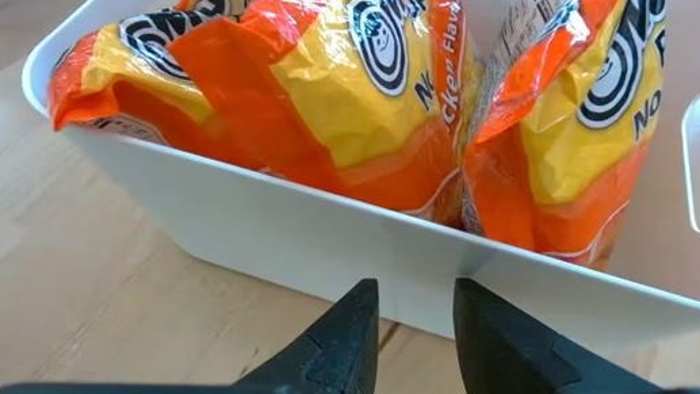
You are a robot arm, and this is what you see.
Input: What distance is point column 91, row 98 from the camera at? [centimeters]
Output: Close to 10.5cm.
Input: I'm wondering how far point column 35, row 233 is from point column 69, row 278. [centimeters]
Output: 2.8cm or so.
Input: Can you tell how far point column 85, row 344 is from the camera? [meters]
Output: Point column 85, row 344 sits about 0.159m away.
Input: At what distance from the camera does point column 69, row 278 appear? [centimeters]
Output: 17.4cm from the camera.
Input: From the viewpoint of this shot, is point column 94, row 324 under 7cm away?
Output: nope
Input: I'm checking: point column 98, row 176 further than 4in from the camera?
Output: yep
